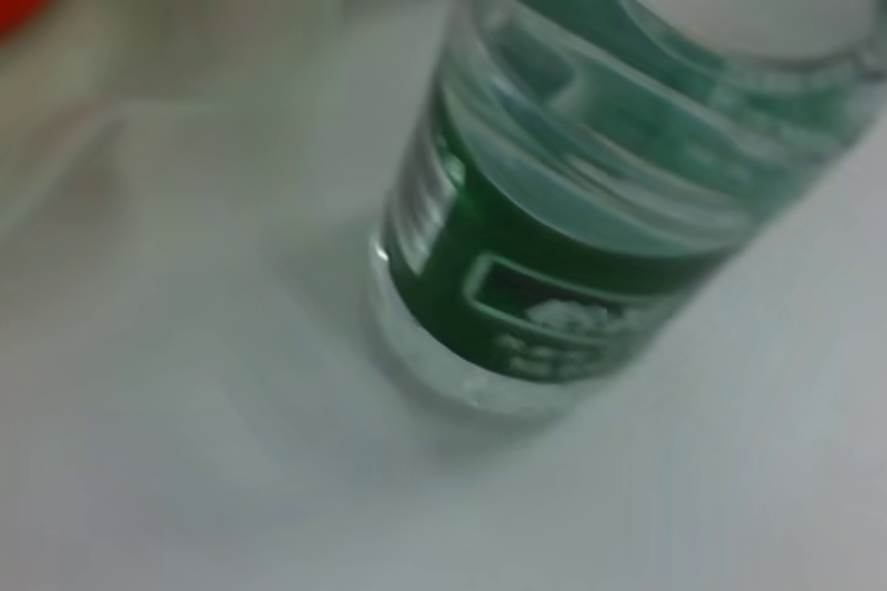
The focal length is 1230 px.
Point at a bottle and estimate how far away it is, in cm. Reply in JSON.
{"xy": [611, 163], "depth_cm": 16.5}
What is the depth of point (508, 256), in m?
0.193
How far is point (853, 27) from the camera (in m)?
0.144
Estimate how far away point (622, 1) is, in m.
0.149
